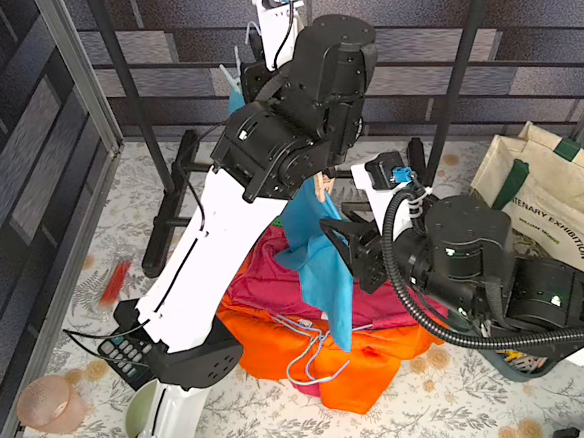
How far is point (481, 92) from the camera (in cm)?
117.5
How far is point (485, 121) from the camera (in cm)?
124.8
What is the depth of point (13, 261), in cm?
87.1
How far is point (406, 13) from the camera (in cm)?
102.4
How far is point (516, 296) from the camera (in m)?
0.446
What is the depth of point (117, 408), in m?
0.832
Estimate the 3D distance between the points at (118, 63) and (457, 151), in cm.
80.0
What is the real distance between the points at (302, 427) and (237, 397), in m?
0.124
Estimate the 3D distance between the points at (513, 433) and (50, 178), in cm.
98.9
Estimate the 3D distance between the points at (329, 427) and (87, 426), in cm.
40.2
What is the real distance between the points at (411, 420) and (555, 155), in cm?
56.5
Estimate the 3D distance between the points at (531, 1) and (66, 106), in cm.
100.8
